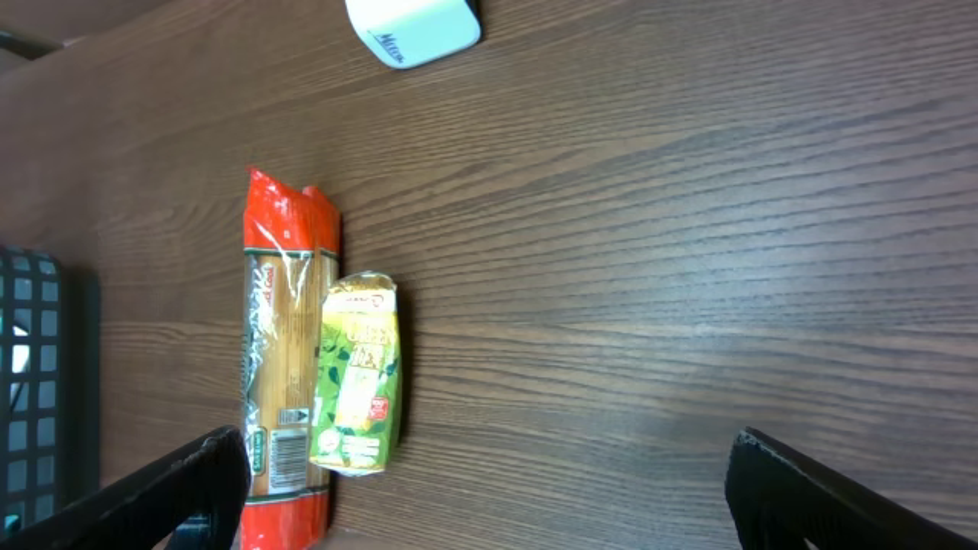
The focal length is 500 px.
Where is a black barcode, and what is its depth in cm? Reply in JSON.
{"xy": [286, 452], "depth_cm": 35.4}
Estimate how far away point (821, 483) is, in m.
0.07
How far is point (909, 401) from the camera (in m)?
0.25
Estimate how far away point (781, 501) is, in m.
0.08
